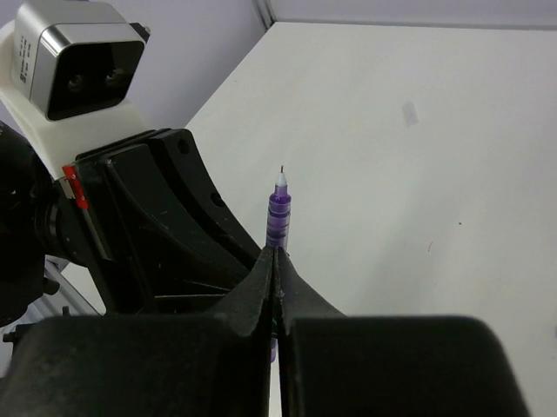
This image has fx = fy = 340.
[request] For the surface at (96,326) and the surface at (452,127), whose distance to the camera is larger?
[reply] the surface at (452,127)
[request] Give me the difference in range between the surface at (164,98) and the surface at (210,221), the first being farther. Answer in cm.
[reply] 54.4 cm
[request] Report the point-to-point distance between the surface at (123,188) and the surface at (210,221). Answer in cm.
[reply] 4.5 cm
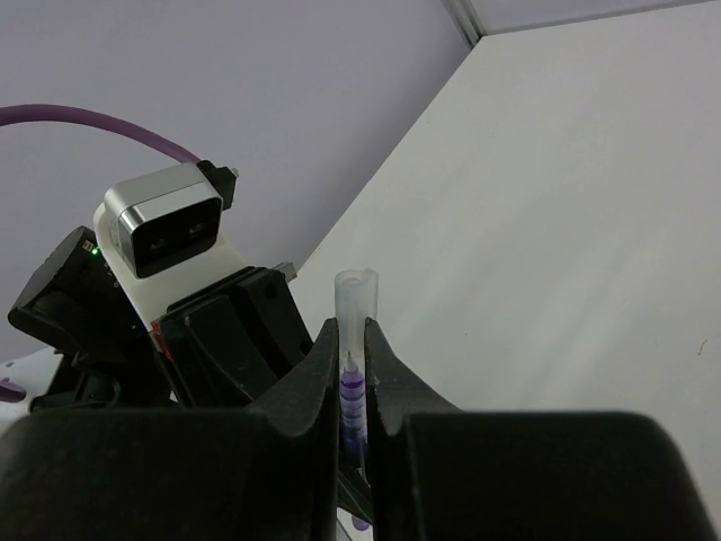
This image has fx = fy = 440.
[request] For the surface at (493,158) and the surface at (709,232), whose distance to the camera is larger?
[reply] the surface at (493,158)
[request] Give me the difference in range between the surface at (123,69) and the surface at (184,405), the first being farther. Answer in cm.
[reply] 35.7 cm
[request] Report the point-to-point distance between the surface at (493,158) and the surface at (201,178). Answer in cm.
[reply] 47.3 cm
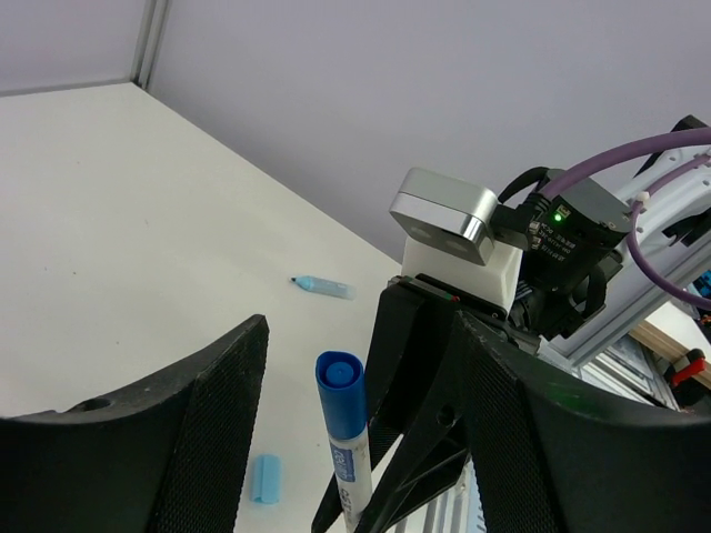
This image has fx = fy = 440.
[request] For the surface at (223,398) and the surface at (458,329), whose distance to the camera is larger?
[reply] the surface at (458,329)
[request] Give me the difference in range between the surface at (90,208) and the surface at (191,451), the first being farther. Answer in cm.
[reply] 44.5 cm
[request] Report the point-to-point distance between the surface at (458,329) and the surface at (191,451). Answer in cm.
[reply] 8.6 cm
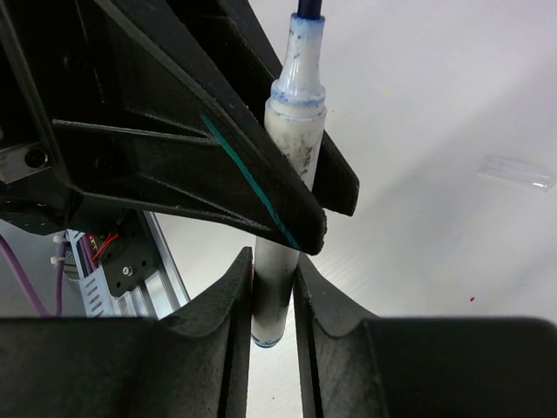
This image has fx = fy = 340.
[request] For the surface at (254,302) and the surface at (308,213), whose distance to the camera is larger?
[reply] the surface at (254,302)
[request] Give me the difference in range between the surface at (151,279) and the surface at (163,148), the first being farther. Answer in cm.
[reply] 26.6 cm
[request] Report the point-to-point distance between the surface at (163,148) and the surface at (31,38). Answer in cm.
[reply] 3.9 cm
